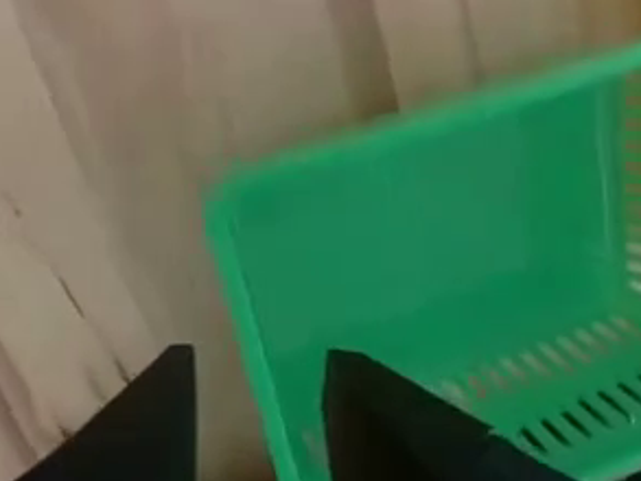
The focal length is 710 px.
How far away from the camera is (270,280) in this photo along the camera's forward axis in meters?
0.219

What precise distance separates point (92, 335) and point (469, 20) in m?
0.151

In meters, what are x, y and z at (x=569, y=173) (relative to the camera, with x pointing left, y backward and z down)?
(-0.081, -0.252, -0.022)

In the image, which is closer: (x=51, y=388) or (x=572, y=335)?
(x=51, y=388)

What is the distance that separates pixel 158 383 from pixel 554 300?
0.666 ft

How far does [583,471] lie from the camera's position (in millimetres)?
225

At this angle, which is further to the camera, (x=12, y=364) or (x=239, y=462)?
(x=239, y=462)

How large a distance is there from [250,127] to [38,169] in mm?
63

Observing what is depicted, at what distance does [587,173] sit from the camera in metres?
0.255

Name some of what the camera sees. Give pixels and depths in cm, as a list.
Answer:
- loose green basket (534, 267): 25.7 cm

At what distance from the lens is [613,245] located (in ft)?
0.876

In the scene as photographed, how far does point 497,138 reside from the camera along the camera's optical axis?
234 millimetres

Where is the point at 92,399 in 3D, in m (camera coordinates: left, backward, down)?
(0.071, -0.212, 0.049)

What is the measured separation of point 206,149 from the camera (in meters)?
0.207

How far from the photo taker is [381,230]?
229mm

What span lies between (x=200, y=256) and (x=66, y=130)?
0.055 metres

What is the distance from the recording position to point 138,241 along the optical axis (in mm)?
206
